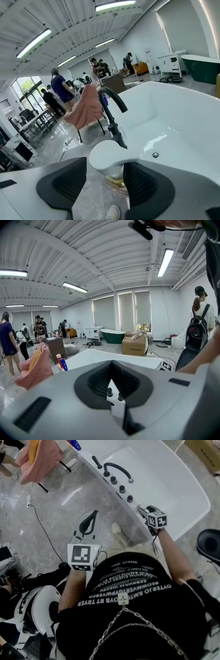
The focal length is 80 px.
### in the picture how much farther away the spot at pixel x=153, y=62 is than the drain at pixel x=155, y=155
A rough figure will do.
From the camera, the spot at pixel x=153, y=62 is more distant than the drain at pixel x=155, y=155 by 9 feet.

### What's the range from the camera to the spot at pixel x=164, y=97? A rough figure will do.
The photo places the spot at pixel x=164, y=97 at a depth of 3 feet.

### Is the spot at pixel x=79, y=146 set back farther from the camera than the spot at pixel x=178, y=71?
No

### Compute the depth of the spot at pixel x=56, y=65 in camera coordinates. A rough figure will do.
In camera coordinates, the spot at pixel x=56, y=65 has a depth of 14 feet.

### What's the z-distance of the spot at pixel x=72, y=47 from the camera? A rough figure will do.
Seen from the camera, the spot at pixel x=72, y=47 lies at a depth of 11 feet.

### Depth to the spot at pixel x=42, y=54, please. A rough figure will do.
The z-distance from the camera to the spot at pixel x=42, y=54 is 8 feet.

